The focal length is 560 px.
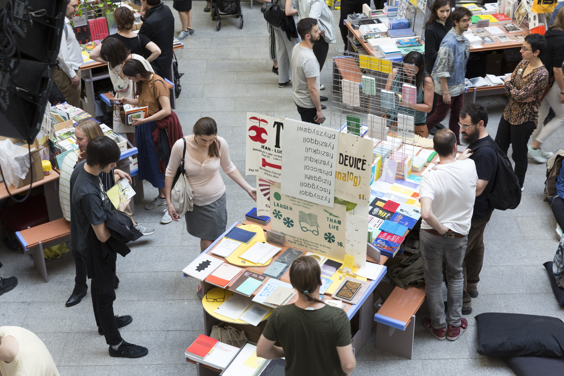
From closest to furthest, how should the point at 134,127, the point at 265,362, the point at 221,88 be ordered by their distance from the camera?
the point at 265,362
the point at 134,127
the point at 221,88

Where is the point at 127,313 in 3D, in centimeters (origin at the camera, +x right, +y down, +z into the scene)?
(-127, 103, 465)

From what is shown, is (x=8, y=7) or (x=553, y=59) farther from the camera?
(x=553, y=59)

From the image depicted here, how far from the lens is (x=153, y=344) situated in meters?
4.37

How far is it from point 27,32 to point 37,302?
121 inches

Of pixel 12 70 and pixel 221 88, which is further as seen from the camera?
pixel 221 88

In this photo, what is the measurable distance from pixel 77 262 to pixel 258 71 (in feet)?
16.3

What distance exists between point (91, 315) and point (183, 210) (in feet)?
3.99

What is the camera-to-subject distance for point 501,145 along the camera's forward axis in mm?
5874

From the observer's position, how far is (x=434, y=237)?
3984 millimetres

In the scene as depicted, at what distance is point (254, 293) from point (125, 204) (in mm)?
1150

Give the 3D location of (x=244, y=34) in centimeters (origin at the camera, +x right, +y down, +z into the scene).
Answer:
(-65, -270, 993)

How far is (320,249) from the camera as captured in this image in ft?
13.3

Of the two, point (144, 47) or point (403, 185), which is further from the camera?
point (144, 47)

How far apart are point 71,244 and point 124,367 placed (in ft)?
3.25

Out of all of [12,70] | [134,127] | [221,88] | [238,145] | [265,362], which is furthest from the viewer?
[221,88]

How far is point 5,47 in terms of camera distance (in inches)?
87.7

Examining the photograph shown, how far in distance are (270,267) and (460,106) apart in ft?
10.9

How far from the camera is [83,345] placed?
4393mm

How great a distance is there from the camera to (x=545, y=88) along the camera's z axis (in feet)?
19.7

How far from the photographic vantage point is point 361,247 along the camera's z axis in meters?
3.85

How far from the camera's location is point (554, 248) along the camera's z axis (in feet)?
17.1

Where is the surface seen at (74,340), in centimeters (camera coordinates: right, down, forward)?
(-163, 120, 443)
